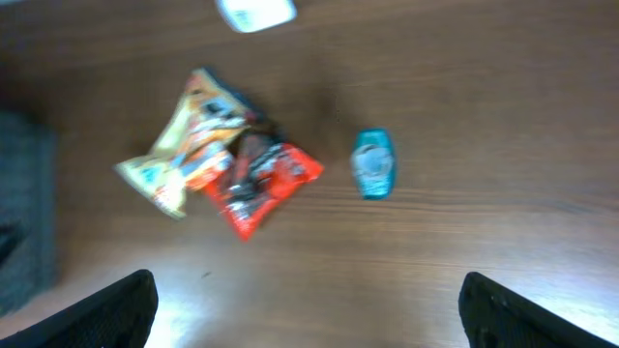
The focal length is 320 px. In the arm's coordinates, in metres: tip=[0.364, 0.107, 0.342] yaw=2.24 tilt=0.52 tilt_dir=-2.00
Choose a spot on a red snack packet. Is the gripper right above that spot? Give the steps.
Red snack packet: at (274, 168)
Going straight down, the gripper lands at: (371, 204)
Offset right in the image ≈ -0.132 m
Offset up in the image ≈ 0.049 m
Image right, in the arm's axes = (cos(yaw), sin(yaw)) = (cos(2.24), sin(2.24)) = (-0.620, 0.784)
Image up, in the arm's axes = (-sin(yaw), cos(yaw)) = (-0.784, -0.620)
Move = offset right * image right + offset up * image up = -0.132 * (-0.620, 0.784) + 0.049 * (-0.784, -0.620) = (0.043, -0.134) m
New position = tip + move = (0.364, 0.107) + (0.043, -0.134) = (0.407, -0.027) m
Length of the move = sqrt(0.043^2 + (-0.134)^2) = 0.141 m
Lined up (within 0.02 m)? 0.141 >= 0.02, so no
